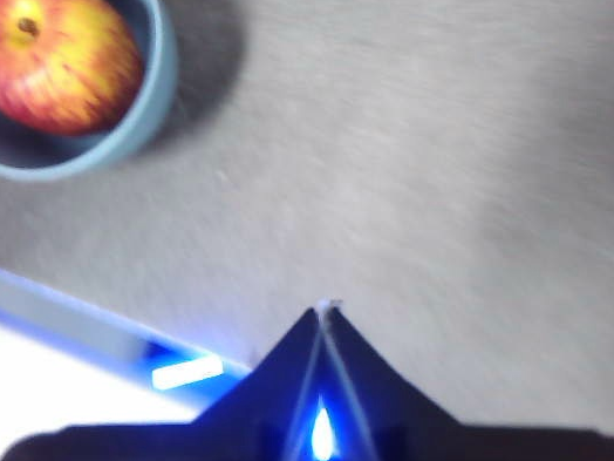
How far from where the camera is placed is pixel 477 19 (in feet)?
0.860

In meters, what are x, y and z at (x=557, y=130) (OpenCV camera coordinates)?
(0.121, -0.048, 0.251)

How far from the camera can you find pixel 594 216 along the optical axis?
245 millimetres

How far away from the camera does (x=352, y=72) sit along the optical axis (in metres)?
0.274

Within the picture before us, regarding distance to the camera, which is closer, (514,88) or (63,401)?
(514,88)

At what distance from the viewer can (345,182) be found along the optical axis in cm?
27.1

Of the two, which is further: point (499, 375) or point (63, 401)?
point (63, 401)

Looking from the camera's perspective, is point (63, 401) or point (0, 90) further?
point (63, 401)

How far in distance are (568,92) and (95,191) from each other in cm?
25.4

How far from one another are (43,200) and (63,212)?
0.049ft

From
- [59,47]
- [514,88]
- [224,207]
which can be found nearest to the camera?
[59,47]

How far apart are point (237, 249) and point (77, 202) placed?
0.321 feet

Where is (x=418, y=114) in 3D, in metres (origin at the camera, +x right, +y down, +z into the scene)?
(0.057, -0.059, 0.265)

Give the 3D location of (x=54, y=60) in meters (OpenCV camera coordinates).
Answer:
(-0.111, -0.075, 0.236)

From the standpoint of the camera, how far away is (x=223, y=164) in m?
0.286

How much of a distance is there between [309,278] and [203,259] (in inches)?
2.32

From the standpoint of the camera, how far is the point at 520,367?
0.810 ft

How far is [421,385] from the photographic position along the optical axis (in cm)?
25.6

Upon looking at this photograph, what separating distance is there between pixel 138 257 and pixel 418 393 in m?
0.231

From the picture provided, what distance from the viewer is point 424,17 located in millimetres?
268

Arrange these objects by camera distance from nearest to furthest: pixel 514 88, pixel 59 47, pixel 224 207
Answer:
pixel 59 47 → pixel 514 88 → pixel 224 207

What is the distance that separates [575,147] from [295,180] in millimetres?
138

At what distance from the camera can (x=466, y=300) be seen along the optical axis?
254 millimetres
